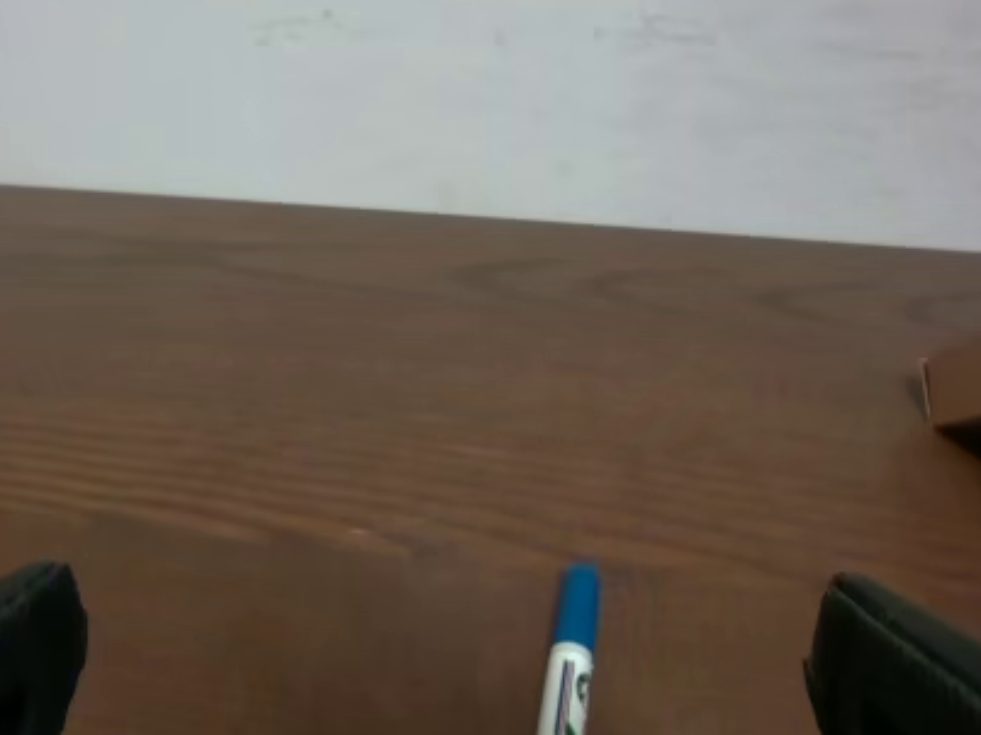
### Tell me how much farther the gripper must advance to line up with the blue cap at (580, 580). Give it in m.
Roughly 0.161 meters

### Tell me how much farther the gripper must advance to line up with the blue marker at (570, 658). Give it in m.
Roughly 0.121 meters

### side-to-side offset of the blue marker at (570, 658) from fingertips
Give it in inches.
Right by 1.7 inches

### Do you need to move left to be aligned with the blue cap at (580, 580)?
Nope

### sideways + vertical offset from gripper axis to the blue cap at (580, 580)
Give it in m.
Right by 0.053 meters, then down by 0.149 meters

